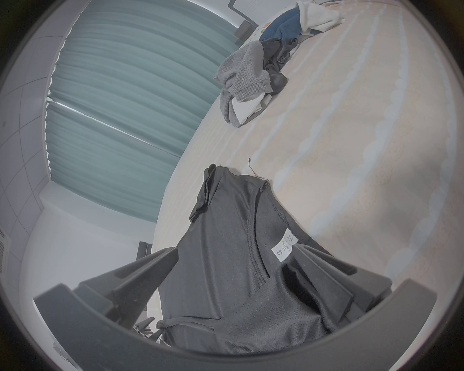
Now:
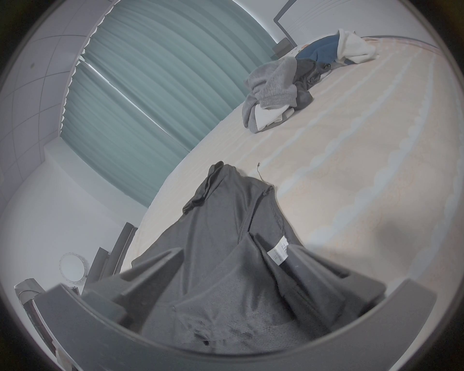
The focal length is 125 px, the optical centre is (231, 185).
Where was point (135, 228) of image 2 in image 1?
[150, 245]
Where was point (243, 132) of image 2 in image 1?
[227, 128]
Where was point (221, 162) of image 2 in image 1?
[213, 165]
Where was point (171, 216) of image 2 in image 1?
[180, 226]
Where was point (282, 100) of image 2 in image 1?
[256, 89]
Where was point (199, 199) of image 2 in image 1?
[202, 206]
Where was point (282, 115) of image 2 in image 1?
[260, 104]
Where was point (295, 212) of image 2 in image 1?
[293, 202]
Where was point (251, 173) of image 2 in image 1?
[244, 170]
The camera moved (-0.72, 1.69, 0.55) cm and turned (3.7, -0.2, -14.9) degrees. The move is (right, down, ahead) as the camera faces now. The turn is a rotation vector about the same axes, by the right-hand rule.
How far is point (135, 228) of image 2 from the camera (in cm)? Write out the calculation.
Same point in image 1: (150, 245)
Lens distortion: too large to triangulate
Depth ~ 181.5 cm
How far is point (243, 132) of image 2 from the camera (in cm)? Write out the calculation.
Same point in image 1: (227, 128)
Lens distortion: small
With the camera's turn undone = (227, 128) rotated by (-3.7, 0.2, 14.9) degrees = (241, 138)
Shift in y = 138 - 132 = 6 px, too small to triangulate
Depth ~ 40.0 cm
